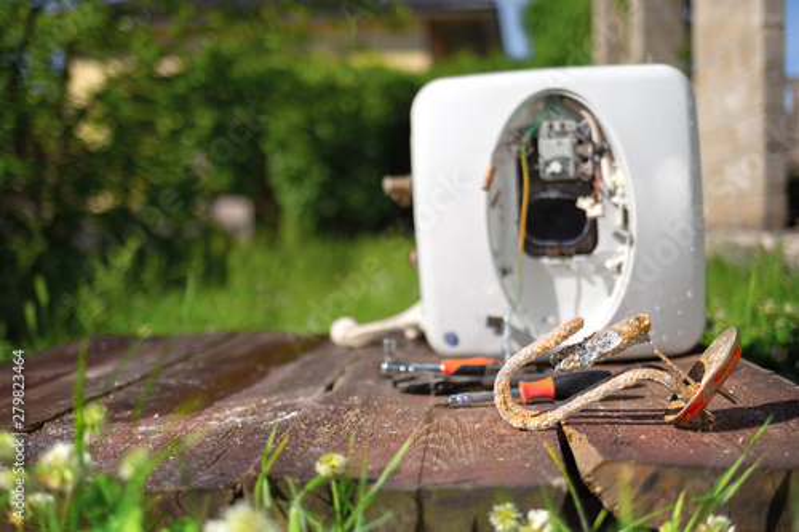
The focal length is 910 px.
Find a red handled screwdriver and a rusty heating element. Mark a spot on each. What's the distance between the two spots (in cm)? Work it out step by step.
Red handled screwdriver: at (542, 387), depth ≈ 93.8 cm
Rusty heating element: at (606, 347), depth ≈ 84.2 cm
Difference across the image ≈ 6.6 cm
Depth difference = 93.8 - 84.2 = 9.6 cm
Straight-line distance = √(difference across the image² + depth difference²) = √(6.6² + 9.6²) = 11.6 cm
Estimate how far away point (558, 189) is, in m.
1.09
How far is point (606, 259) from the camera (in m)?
1.09
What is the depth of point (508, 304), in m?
1.06
